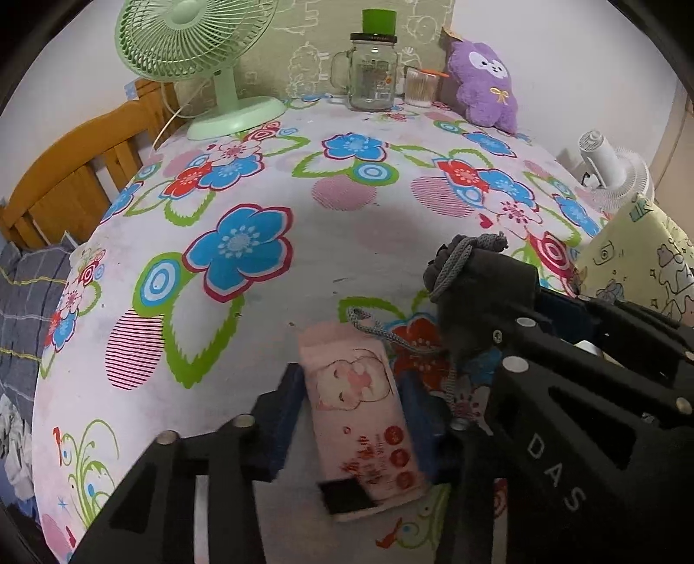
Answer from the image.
How far into the scene is the floral tablecloth at x=269, y=313, counting from the camera? (Unit: inches) Digits only.
5.7
Is it the case that the pink tissue pack at x=360, y=404 lies farther from the camera than point x=564, y=363?
Yes
What's the range from the camera to point x=334, y=113? (Unit: inches) Digits only.
13.2
Of point x=173, y=397 and point x=375, y=124, which lies nearer to the camera?
point x=173, y=397
How far does the camera sit from point x=237, y=358? (Unit: inches) Digits only.
5.1
